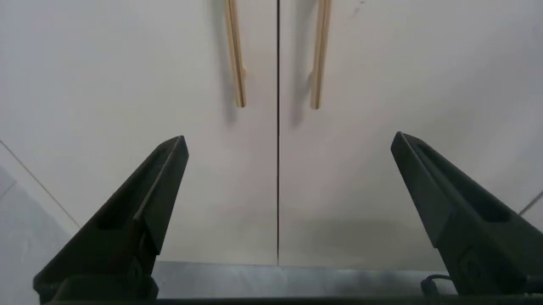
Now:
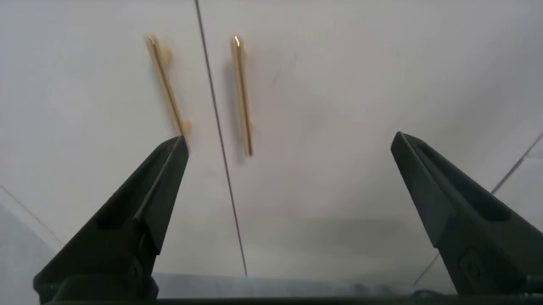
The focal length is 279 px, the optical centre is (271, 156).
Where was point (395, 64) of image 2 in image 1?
[479, 42]
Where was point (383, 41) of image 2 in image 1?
[472, 16]
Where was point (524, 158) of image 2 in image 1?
out of view
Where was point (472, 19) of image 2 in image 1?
out of view
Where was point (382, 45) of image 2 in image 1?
[469, 20]
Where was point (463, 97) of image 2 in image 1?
out of view
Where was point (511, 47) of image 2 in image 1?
out of view
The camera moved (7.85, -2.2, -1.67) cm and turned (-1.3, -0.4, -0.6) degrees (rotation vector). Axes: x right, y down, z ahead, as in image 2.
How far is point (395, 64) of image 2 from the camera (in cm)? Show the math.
Match in image 1: (479, 42)
Lens distortion: small
Without the rotation = (479, 42) rotated by (1.3, 0.4, 0.6) degrees = (485, 36)
Parallax in x = 485 - 395 = 90 px
Pixels from centre = 485 - 271 = 214 px
Depth = (focal length × move right - pixels from centre × move ahead) / parallax = (279 × 7.85 - 214 × (-1.67)) / 90 = (2190.15 - (-357.38)) / 90 = 2547.53 / 90 = 28.3 cm
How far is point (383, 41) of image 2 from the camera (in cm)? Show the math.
Match in image 1: (472, 16)
Lens distortion: small
Without the rotation = (472, 16) rotated by (1.3, 0.4, 0.6) degrees = (479, 9)
Parallax in x = 479 - 383 = 96 px
Pixels from centre = 479 - 271 = 208 px
Depth = (focal length × move right - pixels from centre × move ahead) / parallax = (279 × 7.85 - 208 × (-1.67)) / 96 = (2190.15 - (-347.36)) / 96 = 2537.51 / 96 = 26.4 cm
